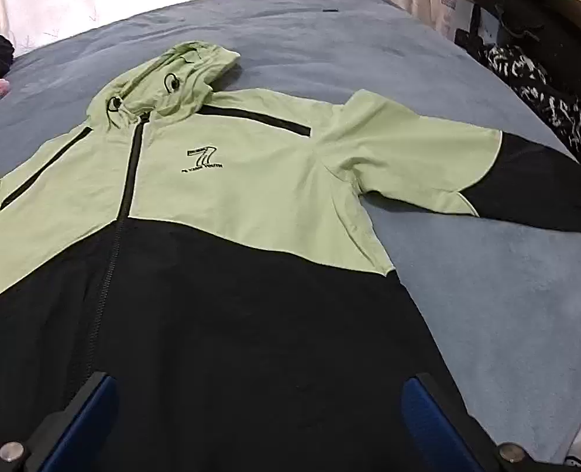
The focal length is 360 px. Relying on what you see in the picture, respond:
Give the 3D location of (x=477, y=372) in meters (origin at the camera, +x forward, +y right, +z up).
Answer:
(0.233, 0.147, -0.100)

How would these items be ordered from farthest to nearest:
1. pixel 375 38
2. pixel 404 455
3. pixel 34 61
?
1. pixel 34 61
2. pixel 375 38
3. pixel 404 455

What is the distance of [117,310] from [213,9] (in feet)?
3.424

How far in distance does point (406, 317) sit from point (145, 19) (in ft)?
3.995

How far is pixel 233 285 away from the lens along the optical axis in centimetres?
30.7

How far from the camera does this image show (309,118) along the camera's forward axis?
0.492 meters

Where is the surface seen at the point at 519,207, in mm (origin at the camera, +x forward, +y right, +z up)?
(361, 272, 41)

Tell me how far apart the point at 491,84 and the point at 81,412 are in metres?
0.767

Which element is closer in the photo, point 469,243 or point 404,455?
point 404,455

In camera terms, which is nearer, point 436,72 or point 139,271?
point 139,271

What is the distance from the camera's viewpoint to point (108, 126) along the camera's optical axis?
1.727 ft

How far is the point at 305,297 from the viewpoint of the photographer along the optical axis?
296 mm

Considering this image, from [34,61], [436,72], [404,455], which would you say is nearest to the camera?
[404,455]

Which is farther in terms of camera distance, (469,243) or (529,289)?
(469,243)

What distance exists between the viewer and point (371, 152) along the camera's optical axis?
0.403m

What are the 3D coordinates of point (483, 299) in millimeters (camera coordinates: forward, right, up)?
(283, 174, -52)

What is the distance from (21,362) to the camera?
0.814 feet

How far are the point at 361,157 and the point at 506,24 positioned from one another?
88.6 centimetres

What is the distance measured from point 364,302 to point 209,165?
0.253m

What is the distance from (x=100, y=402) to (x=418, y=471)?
20.2cm

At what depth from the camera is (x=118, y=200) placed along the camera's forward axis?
408mm

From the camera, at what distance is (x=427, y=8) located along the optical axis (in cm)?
115.8

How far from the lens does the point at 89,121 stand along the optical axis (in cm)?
53.0
